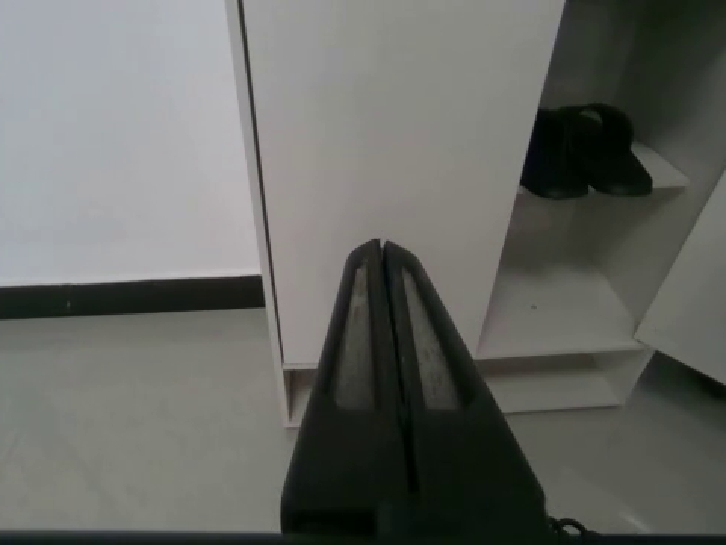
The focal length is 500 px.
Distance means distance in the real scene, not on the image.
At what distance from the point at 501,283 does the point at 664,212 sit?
8.84 inches

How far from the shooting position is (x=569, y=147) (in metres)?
0.603

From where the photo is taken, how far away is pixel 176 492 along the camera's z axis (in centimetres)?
62.2

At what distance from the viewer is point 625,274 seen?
2.311 ft

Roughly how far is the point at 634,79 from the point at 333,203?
484mm

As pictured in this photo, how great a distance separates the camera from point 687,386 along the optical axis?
0.787 meters

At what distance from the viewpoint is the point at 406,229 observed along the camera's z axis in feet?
1.587

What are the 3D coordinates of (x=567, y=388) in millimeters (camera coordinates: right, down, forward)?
(306, 174, 753)

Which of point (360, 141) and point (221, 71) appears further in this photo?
point (221, 71)

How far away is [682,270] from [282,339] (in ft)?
1.528

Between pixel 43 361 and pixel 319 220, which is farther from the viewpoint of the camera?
pixel 43 361

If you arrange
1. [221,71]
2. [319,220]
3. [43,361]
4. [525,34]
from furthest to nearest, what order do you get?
1. [43,361]
2. [221,71]
3. [319,220]
4. [525,34]

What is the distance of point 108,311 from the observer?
0.822m

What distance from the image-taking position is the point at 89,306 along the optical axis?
0.812 meters

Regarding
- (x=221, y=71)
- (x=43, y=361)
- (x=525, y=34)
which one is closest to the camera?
(x=525, y=34)

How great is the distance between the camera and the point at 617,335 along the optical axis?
676mm

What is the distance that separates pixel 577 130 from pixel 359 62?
364 millimetres

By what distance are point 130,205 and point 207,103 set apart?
0.202m

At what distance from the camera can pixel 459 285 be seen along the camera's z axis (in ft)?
1.781

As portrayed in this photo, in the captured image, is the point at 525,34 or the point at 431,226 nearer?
the point at 525,34

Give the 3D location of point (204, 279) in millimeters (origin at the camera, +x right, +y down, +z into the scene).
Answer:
(-267, 11, 813)

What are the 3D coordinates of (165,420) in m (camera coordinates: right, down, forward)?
(-0.287, 0.213, 0.694)

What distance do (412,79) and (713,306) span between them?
1.465 feet
